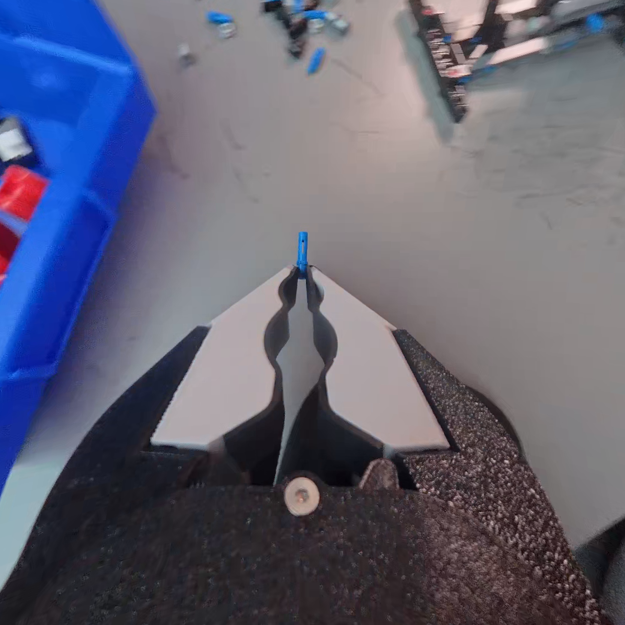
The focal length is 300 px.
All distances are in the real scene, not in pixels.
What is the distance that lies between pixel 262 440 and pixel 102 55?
17.5 cm

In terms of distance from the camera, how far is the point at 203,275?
0.174 metres

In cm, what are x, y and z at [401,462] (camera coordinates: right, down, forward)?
(1.8, 3.0, 6.3)

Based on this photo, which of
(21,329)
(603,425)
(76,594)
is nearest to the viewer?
(76,594)

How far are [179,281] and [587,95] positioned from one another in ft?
1.020

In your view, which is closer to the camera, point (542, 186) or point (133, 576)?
point (133, 576)

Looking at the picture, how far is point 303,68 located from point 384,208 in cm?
11.2

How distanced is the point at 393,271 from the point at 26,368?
185 millimetres

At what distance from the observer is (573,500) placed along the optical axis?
0.179m

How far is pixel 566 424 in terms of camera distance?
0.185m

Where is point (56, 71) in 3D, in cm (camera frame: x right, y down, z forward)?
(-12.4, -11.6, 13.8)

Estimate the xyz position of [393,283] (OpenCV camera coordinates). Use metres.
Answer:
(0.049, -0.018, 0.186)

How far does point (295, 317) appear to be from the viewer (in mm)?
177

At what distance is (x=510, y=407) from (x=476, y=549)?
164 millimetres

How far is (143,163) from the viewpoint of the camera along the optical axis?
0.179 m

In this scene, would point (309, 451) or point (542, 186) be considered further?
point (542, 186)

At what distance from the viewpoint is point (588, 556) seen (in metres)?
0.201

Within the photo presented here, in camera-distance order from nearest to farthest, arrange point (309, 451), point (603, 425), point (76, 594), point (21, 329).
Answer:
point (76, 594)
point (21, 329)
point (309, 451)
point (603, 425)

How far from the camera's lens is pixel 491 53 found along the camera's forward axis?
200 millimetres

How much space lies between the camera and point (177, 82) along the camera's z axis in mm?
188

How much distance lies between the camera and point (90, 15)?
0.112 metres

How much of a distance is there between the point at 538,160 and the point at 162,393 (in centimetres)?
26.4

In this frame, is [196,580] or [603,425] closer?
[196,580]
